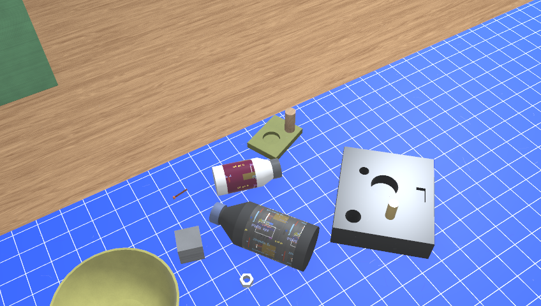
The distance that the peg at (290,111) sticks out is 4 cm.
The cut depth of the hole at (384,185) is 2 cm.
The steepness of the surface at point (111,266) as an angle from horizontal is 61°.
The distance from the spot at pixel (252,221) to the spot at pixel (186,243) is 9 cm.
